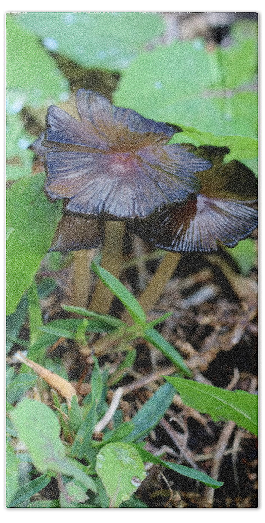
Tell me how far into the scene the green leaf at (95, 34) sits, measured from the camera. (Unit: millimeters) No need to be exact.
~163 mm
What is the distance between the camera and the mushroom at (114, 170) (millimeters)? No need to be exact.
~158 mm
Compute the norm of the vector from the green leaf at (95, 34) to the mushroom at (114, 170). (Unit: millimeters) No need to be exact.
~37 mm
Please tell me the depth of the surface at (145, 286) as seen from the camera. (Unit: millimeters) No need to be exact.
~161 mm
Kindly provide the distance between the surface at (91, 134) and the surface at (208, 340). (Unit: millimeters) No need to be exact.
~62 mm
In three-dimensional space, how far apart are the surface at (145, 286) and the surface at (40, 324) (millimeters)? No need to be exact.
~29 mm
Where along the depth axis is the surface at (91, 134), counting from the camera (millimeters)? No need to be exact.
~160 mm
